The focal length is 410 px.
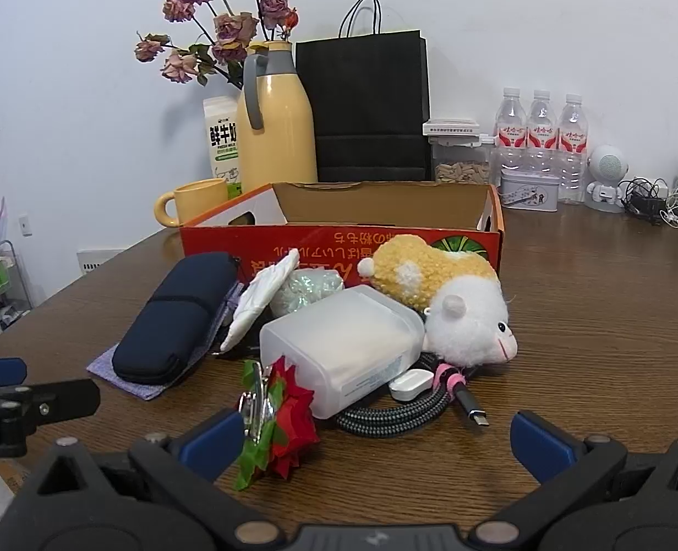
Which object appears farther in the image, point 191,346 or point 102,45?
point 102,45

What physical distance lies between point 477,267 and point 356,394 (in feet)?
0.466

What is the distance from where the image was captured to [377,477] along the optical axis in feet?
0.643

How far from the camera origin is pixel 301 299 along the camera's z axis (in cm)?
30.6

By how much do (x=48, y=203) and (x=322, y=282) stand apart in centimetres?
149.2

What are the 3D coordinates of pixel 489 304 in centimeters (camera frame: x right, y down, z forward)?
(9.6, 1.7, 25.0)

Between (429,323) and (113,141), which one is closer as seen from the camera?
(429,323)

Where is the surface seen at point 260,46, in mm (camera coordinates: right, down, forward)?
(-137, -378, 592)

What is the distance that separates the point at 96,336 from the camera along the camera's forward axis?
0.365 m

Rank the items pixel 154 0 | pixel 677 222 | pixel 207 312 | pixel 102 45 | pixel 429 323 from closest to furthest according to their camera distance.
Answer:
pixel 429 323 < pixel 207 312 < pixel 677 222 < pixel 154 0 < pixel 102 45

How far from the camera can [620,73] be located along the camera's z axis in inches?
24.33

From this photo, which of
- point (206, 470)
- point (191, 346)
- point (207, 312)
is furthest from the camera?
point (207, 312)

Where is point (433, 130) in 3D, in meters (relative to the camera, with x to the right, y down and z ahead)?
(0.156, -0.250, 0.658)

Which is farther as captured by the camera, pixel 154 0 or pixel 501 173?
pixel 154 0

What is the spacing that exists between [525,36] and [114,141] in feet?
3.679

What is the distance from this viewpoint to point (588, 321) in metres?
0.315

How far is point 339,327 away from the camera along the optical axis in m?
0.239

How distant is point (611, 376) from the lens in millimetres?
243

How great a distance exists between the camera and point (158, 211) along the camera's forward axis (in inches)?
27.06

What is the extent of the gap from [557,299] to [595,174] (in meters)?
0.490

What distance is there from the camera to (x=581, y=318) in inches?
12.66

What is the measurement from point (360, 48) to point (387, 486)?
28.85 inches

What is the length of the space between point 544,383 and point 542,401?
20 mm
